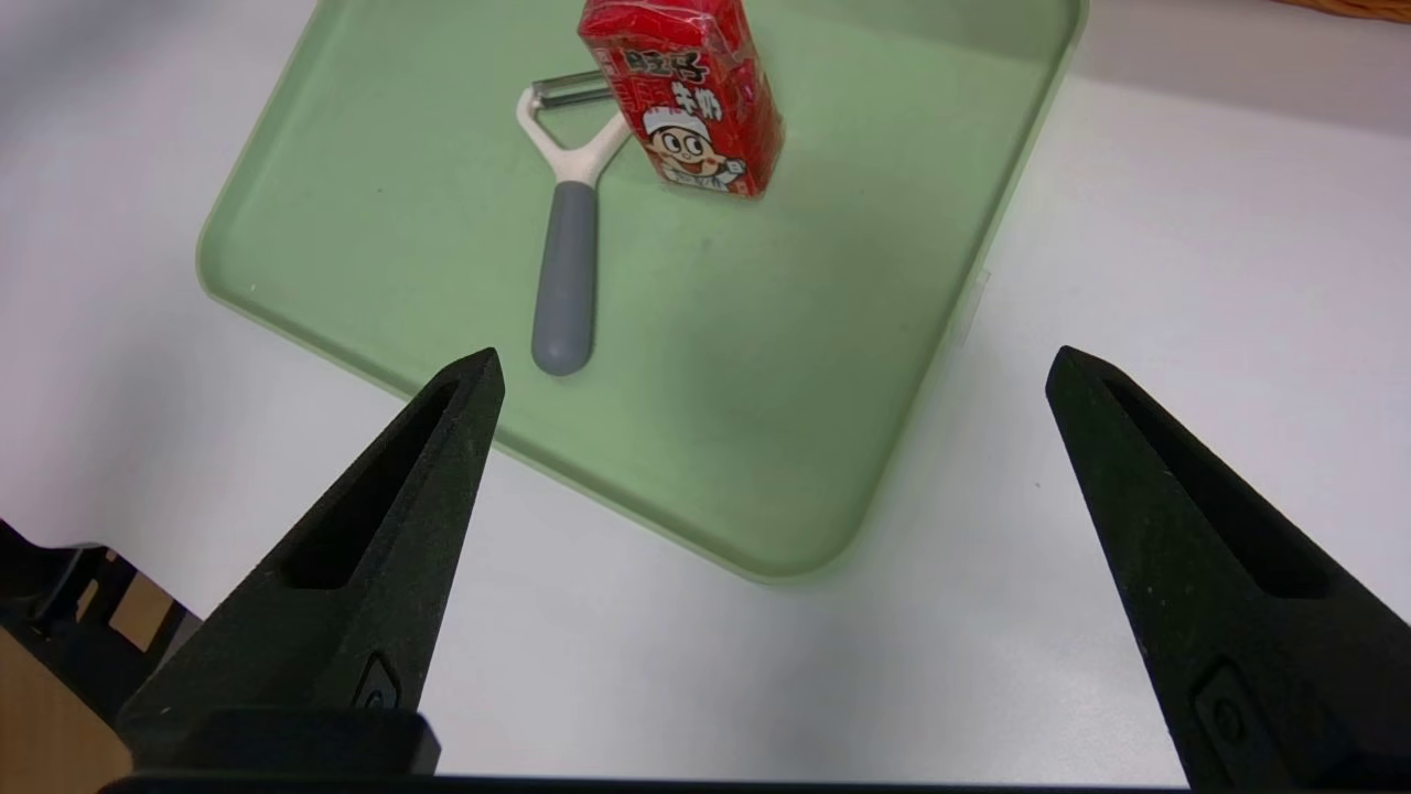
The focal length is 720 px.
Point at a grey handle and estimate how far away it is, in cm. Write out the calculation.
Position in the image: (570, 244)
Edge pixels: (558, 375), (578, 182)
Size in pixels = √((578 − 558)² + (375 − 182)²) = 194 px
Real size ≈ 8.6 cm
Distance from the camera = focal length × real size / size in pixels = 720 × 8.6 / 194 = 31.9 cm
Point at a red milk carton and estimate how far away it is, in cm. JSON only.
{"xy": [674, 45], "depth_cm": 22.4}
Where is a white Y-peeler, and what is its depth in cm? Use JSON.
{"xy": [560, 345], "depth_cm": 29.2}
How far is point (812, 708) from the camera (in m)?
0.253
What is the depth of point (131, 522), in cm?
37.1
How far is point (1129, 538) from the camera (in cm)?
9.2
